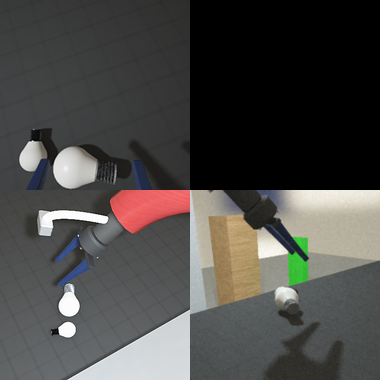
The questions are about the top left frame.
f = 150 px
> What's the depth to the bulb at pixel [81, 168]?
18.3 cm
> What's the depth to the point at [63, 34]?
28.9 cm
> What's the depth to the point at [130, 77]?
25.9 cm
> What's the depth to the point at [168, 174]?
21.7 cm
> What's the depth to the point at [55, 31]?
29.2 cm
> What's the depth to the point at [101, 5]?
30.3 cm
